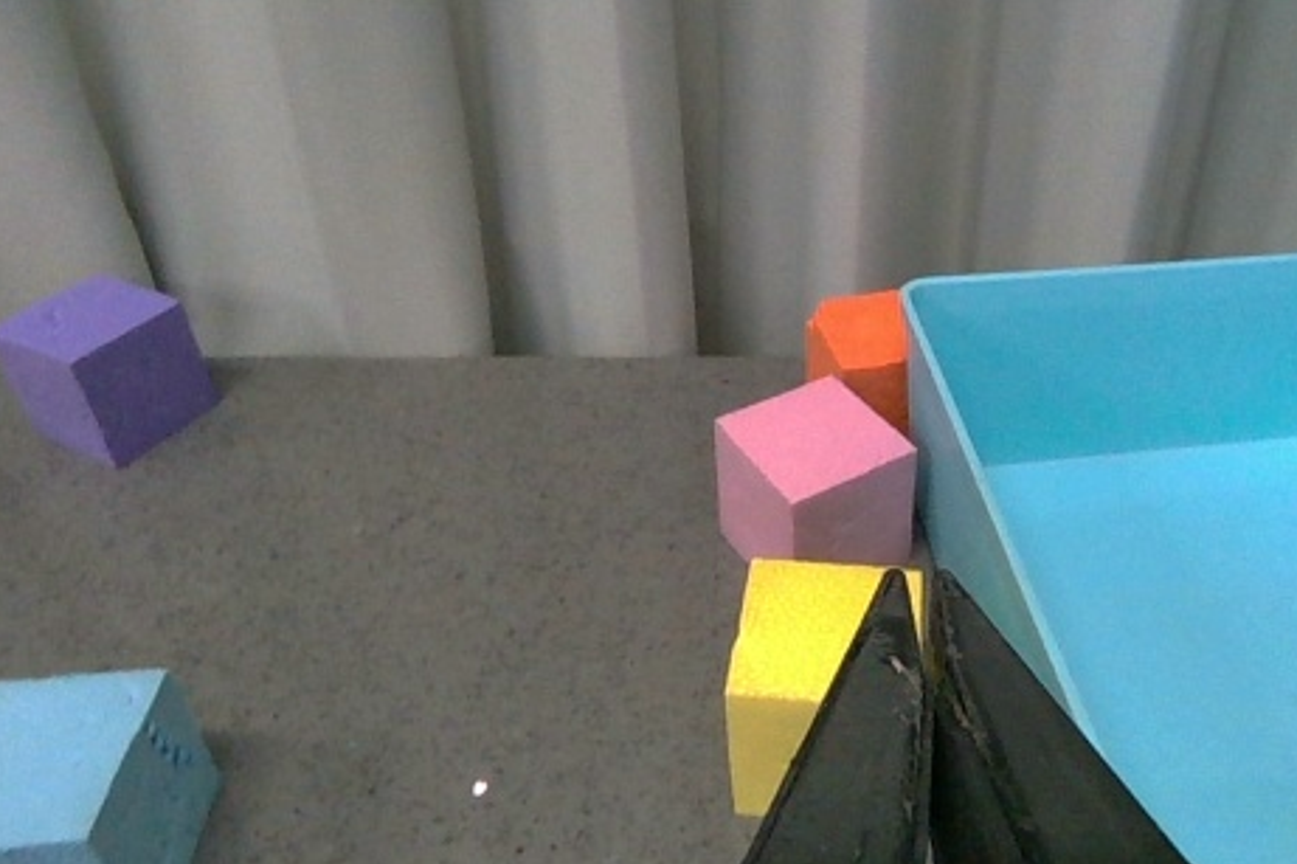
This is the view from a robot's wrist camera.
Is the pixel column number of the block located at (99, 361) lower than that of the image's centre column?
yes
For the block located at (99, 361) to be deleted by the crop, which half of the frame should be trimmed off, right or left?
left
